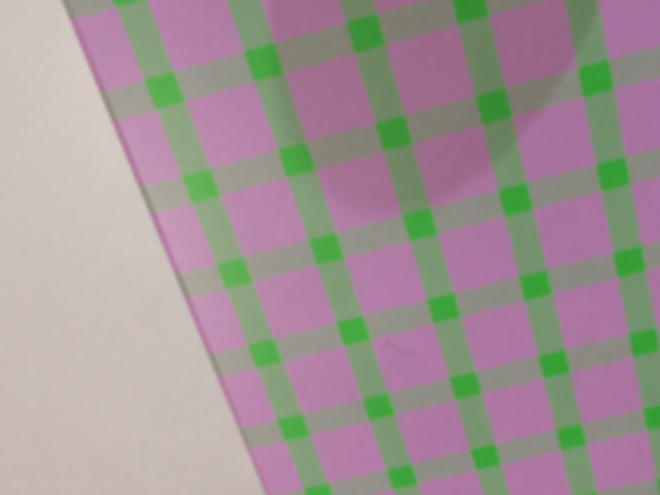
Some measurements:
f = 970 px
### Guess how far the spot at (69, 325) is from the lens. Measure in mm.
1289 millimetres

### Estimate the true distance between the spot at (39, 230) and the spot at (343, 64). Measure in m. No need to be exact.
1.11 metres

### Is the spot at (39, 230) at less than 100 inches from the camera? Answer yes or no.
yes

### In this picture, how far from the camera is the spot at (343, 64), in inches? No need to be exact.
7 inches

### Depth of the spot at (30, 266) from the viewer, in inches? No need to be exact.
49 inches

